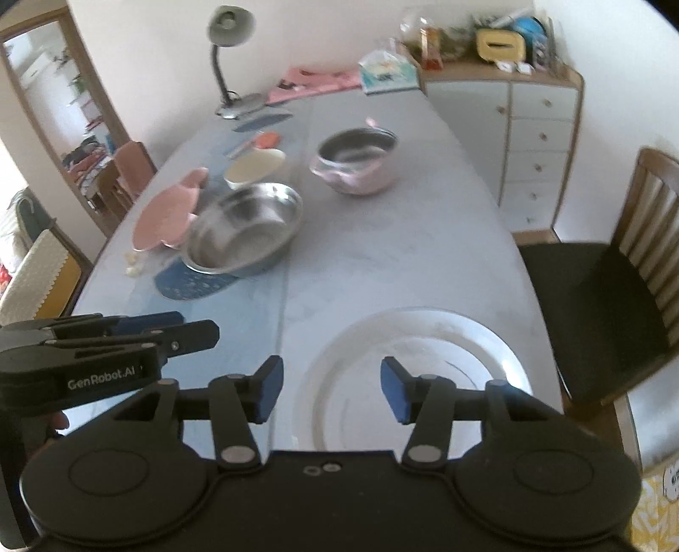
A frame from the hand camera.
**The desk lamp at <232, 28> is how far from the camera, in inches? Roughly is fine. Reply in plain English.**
Measured from the camera, the desk lamp at <232, 28> is 27 inches away.

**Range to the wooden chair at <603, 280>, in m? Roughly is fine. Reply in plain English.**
From where the picture was taken, the wooden chair at <603, 280> is about 0.62 meters away.

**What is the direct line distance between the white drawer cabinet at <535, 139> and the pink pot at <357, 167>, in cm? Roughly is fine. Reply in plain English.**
The Euclidean distance from the white drawer cabinet at <535, 139> to the pink pot at <357, 167> measures 90 centimeters.

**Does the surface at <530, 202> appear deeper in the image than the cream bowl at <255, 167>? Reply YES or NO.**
YES.

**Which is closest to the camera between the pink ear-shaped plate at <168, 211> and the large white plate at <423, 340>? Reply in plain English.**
Of the large white plate at <423, 340> and the pink ear-shaped plate at <168, 211>, the one nearer the lens is the large white plate.

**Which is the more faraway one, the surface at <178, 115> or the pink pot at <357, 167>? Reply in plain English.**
Between the surface at <178, 115> and the pink pot at <357, 167>, the object deeper in the scene is the surface at <178, 115>.

